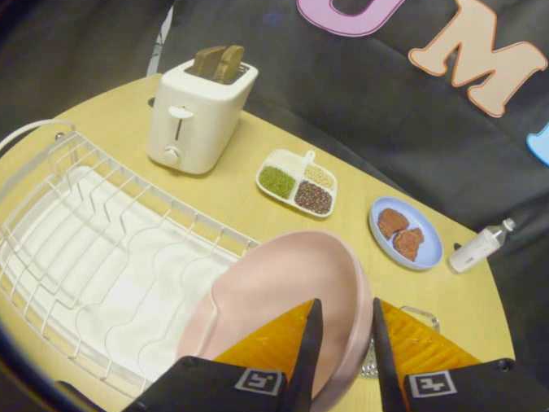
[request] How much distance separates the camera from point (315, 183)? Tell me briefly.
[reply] 57.1 cm from the camera.
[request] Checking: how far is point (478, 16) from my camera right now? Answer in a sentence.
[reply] I'd estimate 38.0 cm.
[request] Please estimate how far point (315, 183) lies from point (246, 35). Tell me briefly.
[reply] About 59.5 cm.
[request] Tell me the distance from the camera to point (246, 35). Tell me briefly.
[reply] Roughly 67.3 cm.
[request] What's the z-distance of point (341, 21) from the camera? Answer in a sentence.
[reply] I'd estimate 56.1 cm.
